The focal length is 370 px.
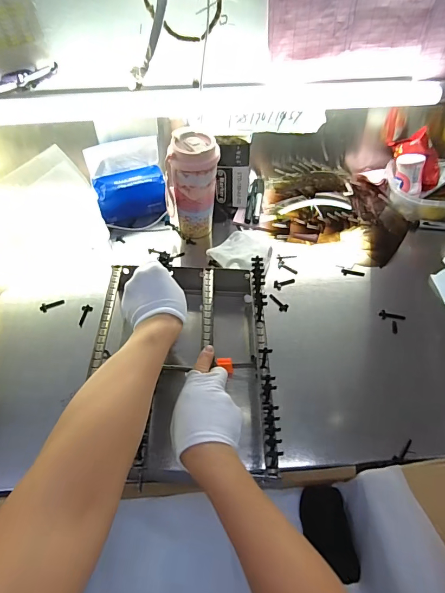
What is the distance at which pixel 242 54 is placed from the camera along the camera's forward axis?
629 mm

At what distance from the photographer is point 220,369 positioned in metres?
0.478

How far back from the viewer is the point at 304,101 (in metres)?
0.709

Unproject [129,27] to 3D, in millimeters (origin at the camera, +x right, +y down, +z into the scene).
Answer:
(-153, -444, 585)

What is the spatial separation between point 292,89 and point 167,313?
0.519 m

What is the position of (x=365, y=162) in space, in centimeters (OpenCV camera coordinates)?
(32.0, -30.3, 84.1)

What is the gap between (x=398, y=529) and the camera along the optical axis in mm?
420

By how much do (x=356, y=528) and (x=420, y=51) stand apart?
77.0cm

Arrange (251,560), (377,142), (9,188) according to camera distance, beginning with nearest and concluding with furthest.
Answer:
(251,560) < (9,188) < (377,142)

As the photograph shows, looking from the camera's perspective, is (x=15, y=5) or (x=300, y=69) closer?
(x=15, y=5)

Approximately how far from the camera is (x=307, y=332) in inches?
23.85

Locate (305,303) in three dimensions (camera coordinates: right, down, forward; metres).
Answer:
(0.139, 0.011, 0.633)

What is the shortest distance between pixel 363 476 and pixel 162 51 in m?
0.721

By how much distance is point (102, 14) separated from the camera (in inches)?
22.34

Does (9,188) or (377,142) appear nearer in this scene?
(9,188)

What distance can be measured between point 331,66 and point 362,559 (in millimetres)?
757

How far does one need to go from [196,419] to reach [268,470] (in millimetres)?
98

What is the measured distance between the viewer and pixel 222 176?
717mm

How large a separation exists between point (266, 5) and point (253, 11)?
21mm

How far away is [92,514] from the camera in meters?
0.249

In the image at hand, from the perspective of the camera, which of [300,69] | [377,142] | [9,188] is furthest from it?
[377,142]

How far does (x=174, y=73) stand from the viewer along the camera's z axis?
65.0cm
